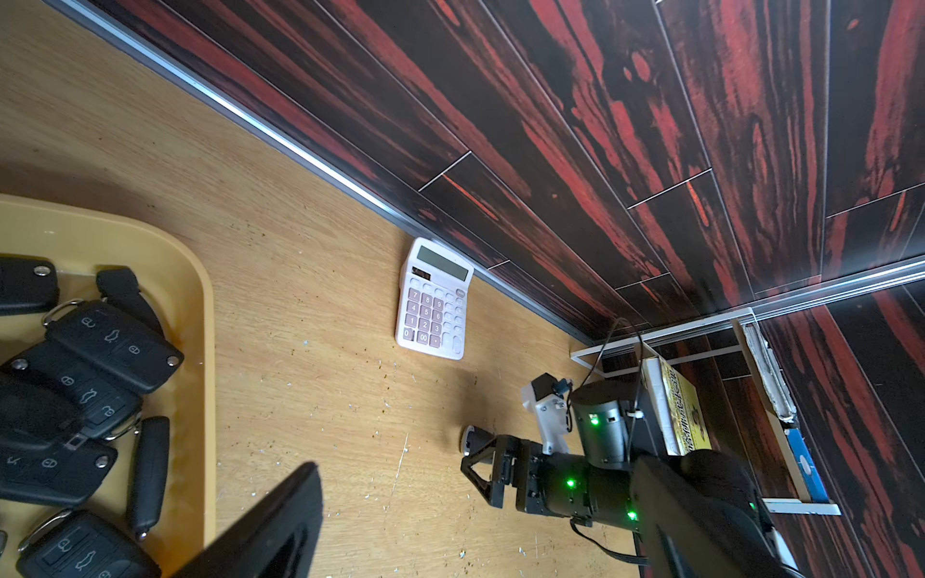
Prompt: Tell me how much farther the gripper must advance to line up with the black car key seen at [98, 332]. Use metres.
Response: About 0.120 m.

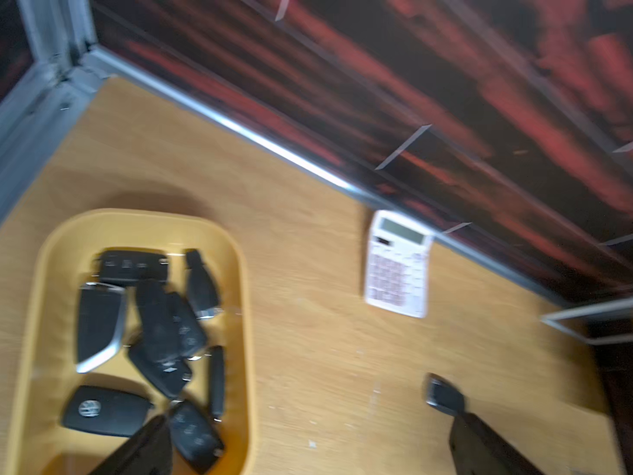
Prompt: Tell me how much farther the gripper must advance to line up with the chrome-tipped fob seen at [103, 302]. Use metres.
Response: About 0.177 m.

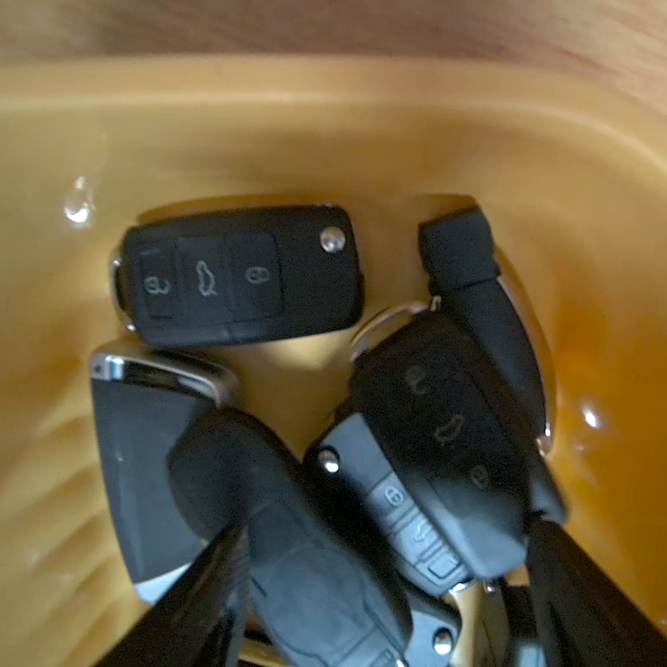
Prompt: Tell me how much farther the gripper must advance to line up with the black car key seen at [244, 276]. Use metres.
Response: About 0.036 m.

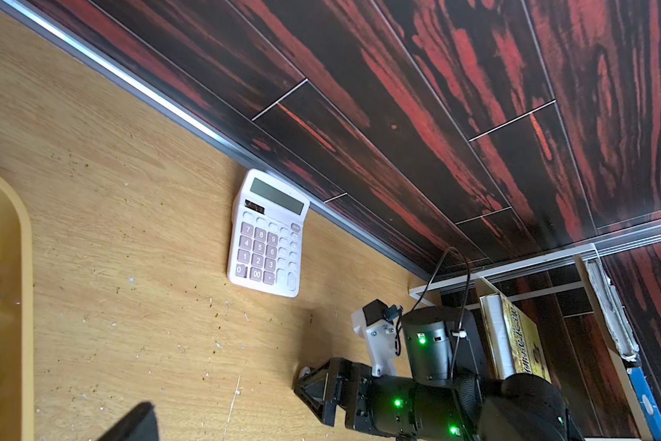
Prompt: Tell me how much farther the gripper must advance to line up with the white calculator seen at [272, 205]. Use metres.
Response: About 0.383 m.

